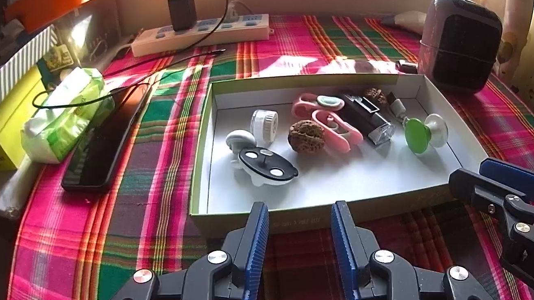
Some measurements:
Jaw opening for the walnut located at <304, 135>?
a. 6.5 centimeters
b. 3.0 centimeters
b. 3.0 centimeters
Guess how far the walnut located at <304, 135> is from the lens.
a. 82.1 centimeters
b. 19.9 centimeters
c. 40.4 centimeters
b. 19.9 centimeters
